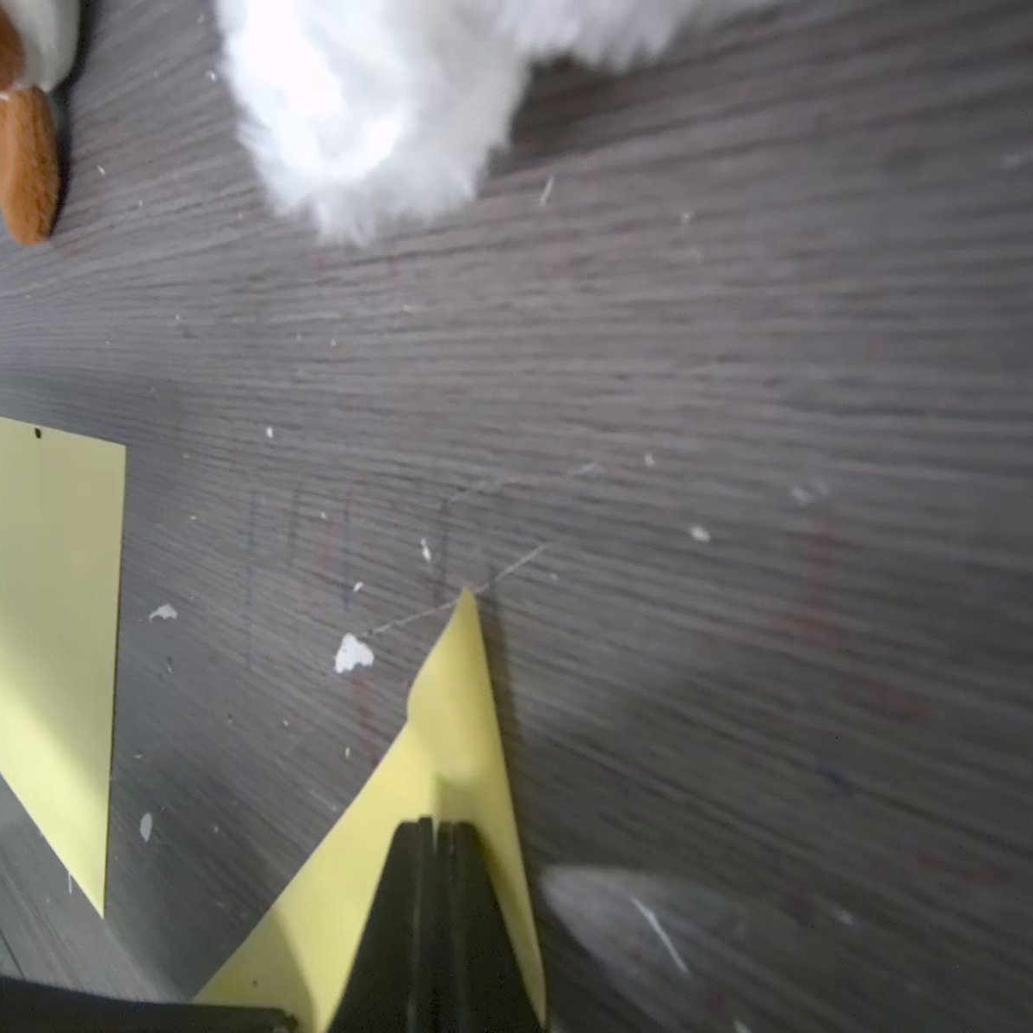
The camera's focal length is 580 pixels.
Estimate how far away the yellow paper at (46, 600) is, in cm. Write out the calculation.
Actual size ≈ 14.4 cm
Edges: (38, 827), (53, 429)
Apparent size = √((53 - 38)² + (827 - 429)²) = 398 px
Distance = focal length × actual size / apparent size = 580 × 14.4 / 398 = 21.0 cm
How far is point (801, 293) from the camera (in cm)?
6.5
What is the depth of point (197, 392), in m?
0.144
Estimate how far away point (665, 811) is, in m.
0.077
